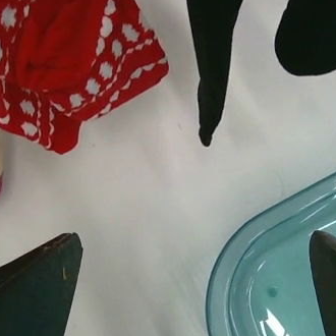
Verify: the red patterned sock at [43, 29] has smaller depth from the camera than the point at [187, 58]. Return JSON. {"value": true}
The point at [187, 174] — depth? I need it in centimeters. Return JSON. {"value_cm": 38.1}
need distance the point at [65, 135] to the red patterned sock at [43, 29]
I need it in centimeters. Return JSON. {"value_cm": 11.7}
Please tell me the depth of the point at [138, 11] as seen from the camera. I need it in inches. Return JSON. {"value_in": 9.4}
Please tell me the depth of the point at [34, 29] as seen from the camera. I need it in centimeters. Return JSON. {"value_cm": 19.1}
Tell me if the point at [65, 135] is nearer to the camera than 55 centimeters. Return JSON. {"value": true}
